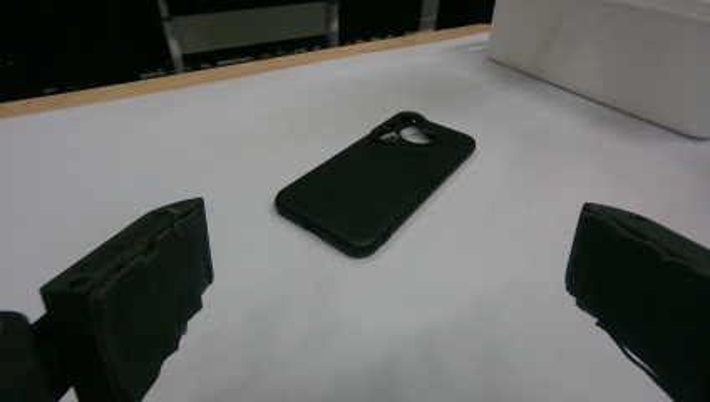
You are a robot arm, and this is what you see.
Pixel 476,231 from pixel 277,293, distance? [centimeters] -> They're about 12.8 centimeters apart.
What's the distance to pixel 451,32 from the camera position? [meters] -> About 0.638 meters from the camera.
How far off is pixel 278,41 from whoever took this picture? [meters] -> 1.745 meters.
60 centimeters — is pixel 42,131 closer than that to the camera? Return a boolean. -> true
